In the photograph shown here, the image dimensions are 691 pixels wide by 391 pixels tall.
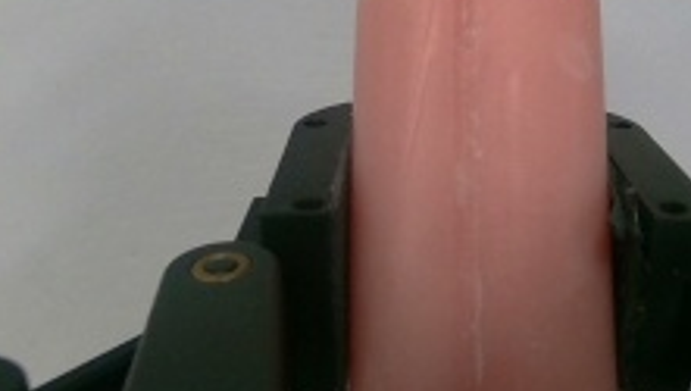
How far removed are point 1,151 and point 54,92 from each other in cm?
1.8

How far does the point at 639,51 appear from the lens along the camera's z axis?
161 mm

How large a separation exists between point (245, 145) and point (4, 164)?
0.054 meters

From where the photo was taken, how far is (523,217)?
0.066 metres

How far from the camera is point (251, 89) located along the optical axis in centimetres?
16.3

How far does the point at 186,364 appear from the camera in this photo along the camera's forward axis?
6.2cm

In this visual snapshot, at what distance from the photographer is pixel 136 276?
6.11 inches

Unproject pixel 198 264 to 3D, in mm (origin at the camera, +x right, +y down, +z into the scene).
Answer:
(-16, 7, 76)

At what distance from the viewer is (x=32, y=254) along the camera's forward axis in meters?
0.157

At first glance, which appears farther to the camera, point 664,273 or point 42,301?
point 42,301

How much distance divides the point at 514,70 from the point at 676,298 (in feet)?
0.101

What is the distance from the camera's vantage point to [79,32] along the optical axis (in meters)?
0.169

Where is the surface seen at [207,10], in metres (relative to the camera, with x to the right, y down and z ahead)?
(-0.033, -0.045, 0.168)

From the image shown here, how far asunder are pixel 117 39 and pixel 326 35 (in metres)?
0.050

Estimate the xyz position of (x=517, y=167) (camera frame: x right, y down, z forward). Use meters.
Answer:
(0.017, -0.003, 0.066)

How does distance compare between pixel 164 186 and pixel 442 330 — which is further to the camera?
pixel 164 186

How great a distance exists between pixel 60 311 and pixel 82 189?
27 mm

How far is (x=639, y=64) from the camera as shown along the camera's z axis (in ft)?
0.526

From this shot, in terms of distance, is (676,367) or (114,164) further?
(114,164)

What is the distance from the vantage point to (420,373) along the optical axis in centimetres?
6.6
